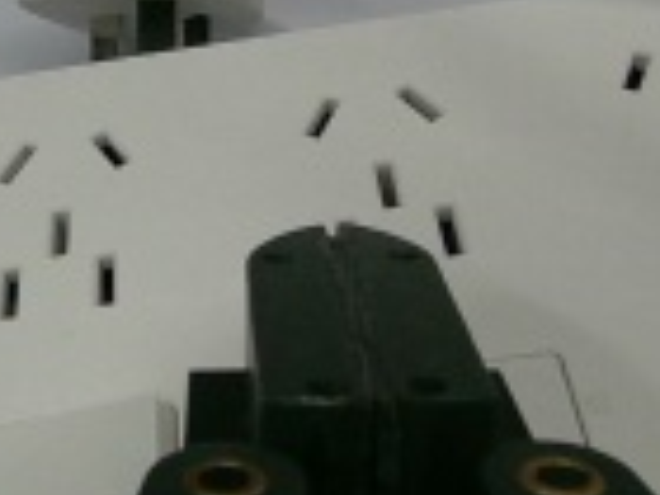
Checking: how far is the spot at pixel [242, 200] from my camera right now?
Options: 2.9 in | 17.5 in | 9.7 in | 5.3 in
5.3 in
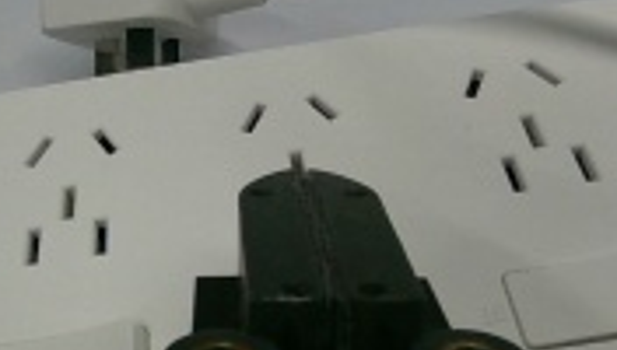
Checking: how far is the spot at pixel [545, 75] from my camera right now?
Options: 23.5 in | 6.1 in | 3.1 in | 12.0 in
6.1 in
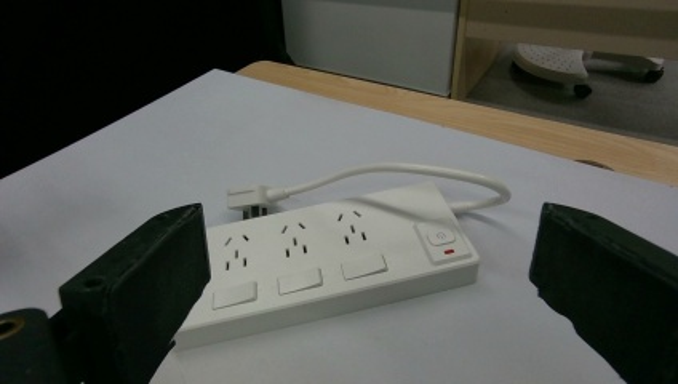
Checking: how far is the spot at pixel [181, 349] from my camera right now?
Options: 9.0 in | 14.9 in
9.0 in
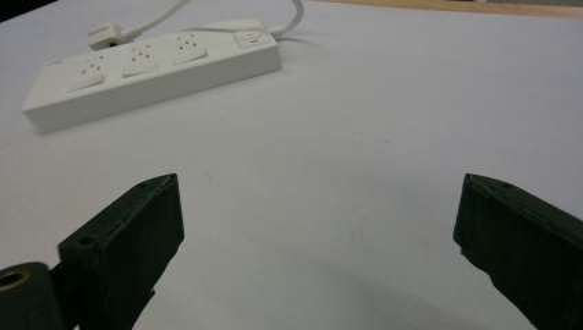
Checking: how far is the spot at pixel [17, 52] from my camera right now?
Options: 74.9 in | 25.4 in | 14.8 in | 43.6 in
14.8 in
